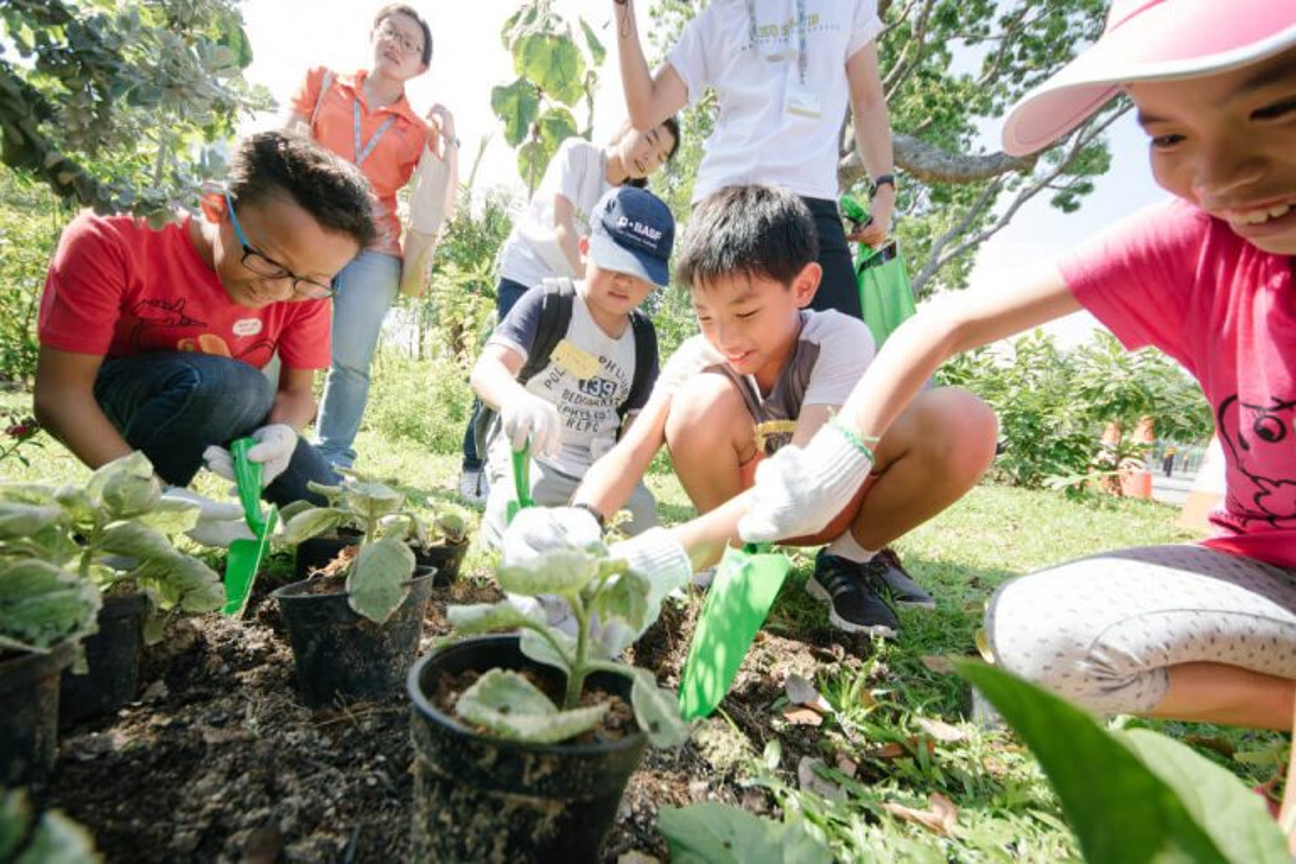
Q: how long is the eyeglasses at pixel (274, 265)
Measure in metres.
A: 0.155 m
Q: What distance is there between the green plastic trowel at pixel (729, 625) and the eyeglasses at pixel (274, 265), in metres?
A: 0.622 m
Q: Which sits in front relative to the camera, the green plastic trowel at pixel (729, 625) or the black sneaker at pixel (851, 596)?
A: the green plastic trowel
Q: Of the eyeglasses at pixel (274, 265) and the blue baseball cap at pixel (633, 233), which one is farther from the camera?
A: the blue baseball cap
Q: What gripper opening do I need for the white gardening glove at pixel (805, 486), in metres?
A: 0.084 m
Q: The blue baseball cap at pixel (633, 233) width, in metres?
A: 0.158 m
Q: How far should the jaws open to grab the black sneaker at pixel (851, 596), in metres?
A: 0.088 m
